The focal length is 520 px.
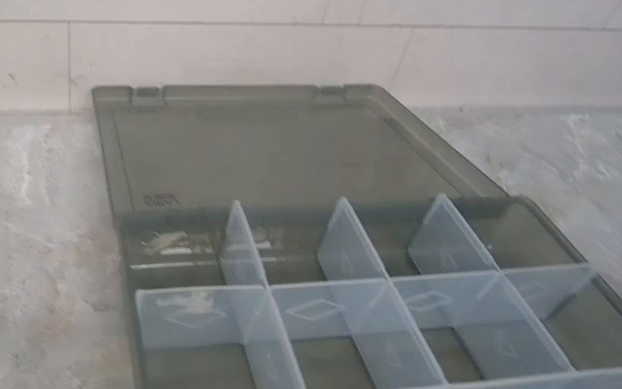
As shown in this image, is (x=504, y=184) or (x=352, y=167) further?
(x=504, y=184)

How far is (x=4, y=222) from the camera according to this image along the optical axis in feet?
1.090

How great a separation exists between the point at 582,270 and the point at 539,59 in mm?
339

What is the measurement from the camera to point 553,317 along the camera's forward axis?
0.401 meters

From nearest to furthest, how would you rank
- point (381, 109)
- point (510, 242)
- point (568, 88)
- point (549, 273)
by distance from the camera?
point (549, 273) → point (510, 242) → point (381, 109) → point (568, 88)

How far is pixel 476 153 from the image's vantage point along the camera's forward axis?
0.563 meters

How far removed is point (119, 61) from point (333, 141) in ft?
0.694

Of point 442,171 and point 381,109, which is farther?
point 381,109

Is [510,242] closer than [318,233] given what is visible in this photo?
No

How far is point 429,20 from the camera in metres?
0.575

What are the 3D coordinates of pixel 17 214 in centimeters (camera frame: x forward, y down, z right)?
(34.2, 1.4, -21.5)

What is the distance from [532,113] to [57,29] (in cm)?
49.2

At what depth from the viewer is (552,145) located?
23.93 inches

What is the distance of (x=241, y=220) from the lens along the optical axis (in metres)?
0.322

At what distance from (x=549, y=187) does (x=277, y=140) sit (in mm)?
240

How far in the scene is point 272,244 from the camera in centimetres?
37.1

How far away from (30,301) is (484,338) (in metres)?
0.284

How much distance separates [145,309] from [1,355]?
95 mm

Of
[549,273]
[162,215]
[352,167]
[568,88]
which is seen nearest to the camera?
[162,215]

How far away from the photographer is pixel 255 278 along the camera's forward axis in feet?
1.004

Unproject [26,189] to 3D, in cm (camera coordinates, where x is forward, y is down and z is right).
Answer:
(36.1, -0.4, -21.8)

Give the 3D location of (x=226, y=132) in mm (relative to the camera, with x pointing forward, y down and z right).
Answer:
(482, -53, -81)

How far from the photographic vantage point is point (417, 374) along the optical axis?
0.996 ft
